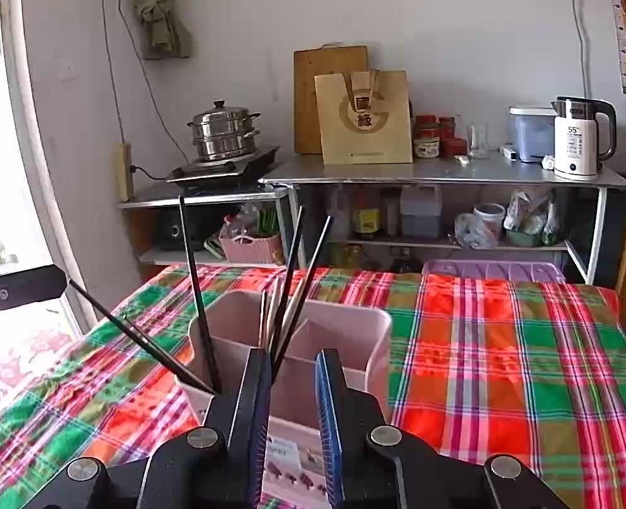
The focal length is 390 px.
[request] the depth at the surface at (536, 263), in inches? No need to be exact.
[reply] Roughly 52 in.
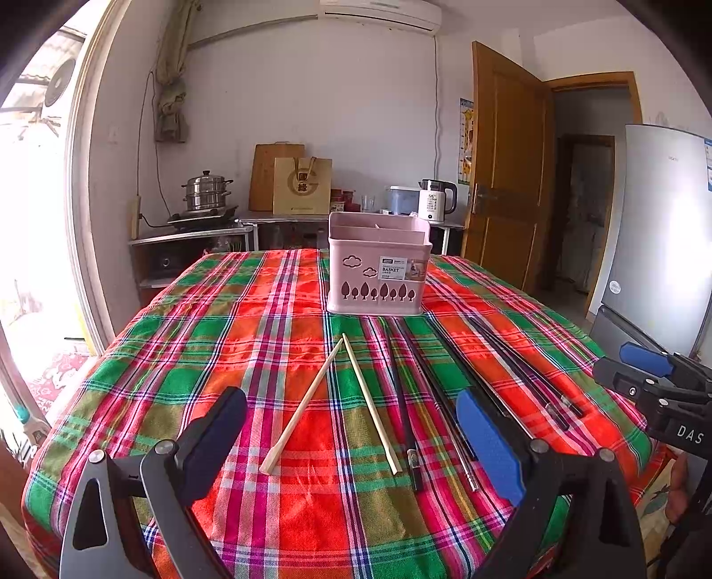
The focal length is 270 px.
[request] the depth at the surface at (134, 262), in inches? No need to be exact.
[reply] Roughly 45 in.
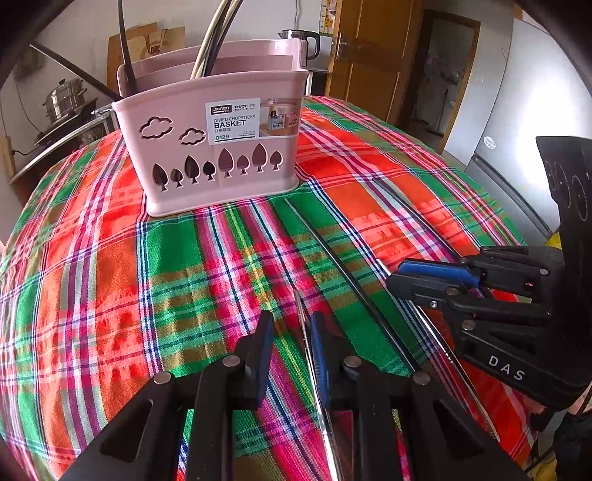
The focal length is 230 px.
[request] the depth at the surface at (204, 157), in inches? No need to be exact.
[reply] Roughly 6 in.
